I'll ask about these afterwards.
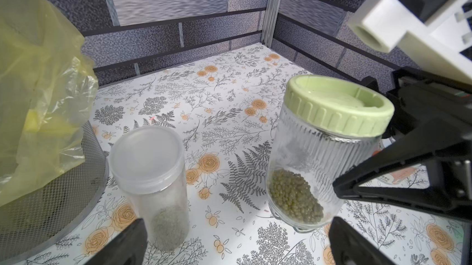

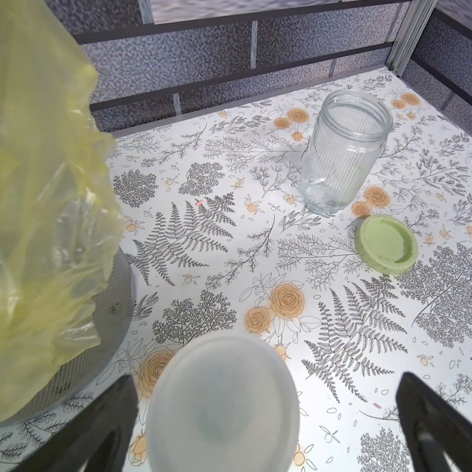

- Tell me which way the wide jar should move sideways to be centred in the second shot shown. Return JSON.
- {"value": "left"}
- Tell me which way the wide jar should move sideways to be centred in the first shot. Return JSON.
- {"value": "right"}
